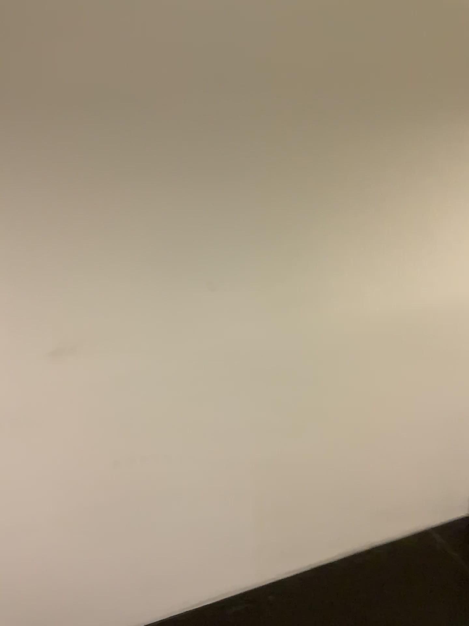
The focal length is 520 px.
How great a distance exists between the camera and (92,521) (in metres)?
1.45

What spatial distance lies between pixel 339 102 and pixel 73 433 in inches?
42.2

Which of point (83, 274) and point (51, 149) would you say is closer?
point (51, 149)

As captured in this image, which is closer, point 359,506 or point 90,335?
point 90,335

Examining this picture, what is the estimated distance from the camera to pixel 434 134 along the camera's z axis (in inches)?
54.2

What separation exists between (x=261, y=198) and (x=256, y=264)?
0.56ft

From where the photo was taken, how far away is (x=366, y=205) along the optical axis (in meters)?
1.43

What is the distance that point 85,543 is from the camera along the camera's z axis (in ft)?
4.80

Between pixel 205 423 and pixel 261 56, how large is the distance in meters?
0.95

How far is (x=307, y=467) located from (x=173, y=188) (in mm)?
970

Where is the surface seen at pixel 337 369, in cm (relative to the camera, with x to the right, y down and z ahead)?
(31, 19, 158)

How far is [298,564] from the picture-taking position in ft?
5.83

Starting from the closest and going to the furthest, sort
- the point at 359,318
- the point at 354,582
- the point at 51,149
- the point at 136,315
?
the point at 51,149 → the point at 136,315 → the point at 359,318 → the point at 354,582

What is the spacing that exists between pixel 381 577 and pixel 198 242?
4.23 feet

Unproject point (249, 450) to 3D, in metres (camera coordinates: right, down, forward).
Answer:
(0.05, 0.43, 1.55)

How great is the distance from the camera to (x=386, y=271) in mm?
1497

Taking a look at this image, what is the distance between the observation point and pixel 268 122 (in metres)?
1.26

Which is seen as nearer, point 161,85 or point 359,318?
point 161,85

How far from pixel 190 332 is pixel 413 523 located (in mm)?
1154

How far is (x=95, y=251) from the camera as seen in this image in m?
1.21

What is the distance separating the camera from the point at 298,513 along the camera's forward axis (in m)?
1.68

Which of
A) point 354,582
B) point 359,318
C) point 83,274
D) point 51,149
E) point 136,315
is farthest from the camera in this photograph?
point 354,582

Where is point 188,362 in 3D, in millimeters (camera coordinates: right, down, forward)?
(-120, 148, 1387)
